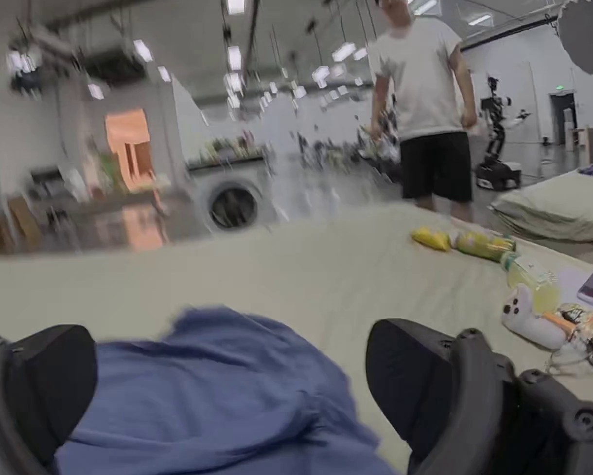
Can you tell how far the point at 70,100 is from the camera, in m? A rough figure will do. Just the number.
4.35
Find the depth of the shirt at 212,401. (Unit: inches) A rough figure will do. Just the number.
12
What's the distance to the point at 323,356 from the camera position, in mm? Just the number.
370
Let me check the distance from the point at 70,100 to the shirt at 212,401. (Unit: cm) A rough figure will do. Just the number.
732
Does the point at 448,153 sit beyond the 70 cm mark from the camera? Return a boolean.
true
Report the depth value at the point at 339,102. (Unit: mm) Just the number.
7909
